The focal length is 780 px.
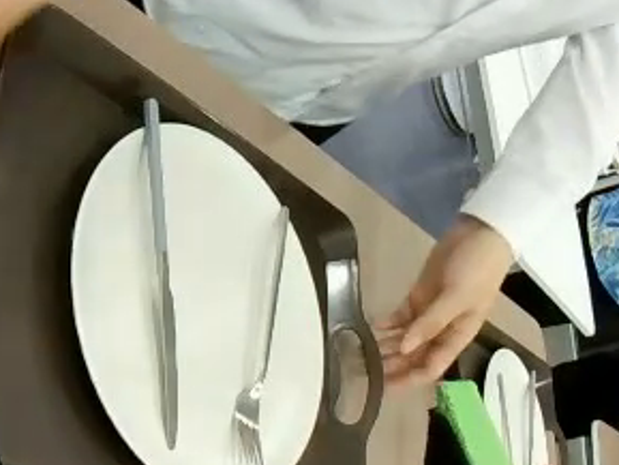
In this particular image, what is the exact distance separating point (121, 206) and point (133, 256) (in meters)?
0.032

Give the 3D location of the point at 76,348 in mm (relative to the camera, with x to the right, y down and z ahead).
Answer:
(-132, 67, 429)

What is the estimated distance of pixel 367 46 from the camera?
2.190 feet

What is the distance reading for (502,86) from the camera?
1.497 meters

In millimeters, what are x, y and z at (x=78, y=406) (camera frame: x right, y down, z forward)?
(-128, 99, 419)

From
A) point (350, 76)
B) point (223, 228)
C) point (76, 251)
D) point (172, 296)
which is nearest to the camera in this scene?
point (76, 251)

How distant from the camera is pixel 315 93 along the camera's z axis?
2.454 ft

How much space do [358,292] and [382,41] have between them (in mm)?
225

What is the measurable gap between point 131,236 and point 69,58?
122mm

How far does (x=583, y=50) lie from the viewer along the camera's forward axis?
2.117ft

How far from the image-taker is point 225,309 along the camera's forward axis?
0.548 metres

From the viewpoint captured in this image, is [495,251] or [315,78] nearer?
[495,251]

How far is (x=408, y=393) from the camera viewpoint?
0.782 metres

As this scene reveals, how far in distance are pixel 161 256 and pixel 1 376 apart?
150mm

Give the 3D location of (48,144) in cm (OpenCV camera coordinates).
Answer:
(-15.7, -5.3, 45.0)

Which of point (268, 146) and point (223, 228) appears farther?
point (268, 146)

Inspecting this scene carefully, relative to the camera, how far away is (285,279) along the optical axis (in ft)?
1.983

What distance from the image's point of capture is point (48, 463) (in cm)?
39.1

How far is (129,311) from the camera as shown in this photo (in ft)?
1.529

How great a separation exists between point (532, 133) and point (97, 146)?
368mm

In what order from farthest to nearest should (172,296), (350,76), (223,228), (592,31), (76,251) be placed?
(350,76), (592,31), (223,228), (172,296), (76,251)

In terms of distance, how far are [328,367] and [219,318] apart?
14.2 cm

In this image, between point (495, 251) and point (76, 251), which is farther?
point (495, 251)
